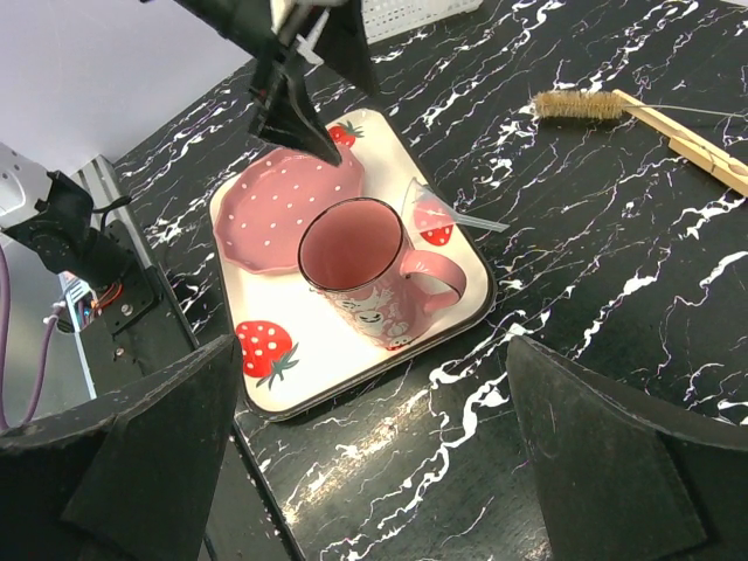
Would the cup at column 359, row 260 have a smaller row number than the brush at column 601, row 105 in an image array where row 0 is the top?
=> No
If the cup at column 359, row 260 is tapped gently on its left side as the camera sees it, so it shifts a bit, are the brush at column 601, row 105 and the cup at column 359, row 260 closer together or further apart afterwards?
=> Closer together
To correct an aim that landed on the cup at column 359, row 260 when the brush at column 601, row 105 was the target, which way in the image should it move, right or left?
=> Right
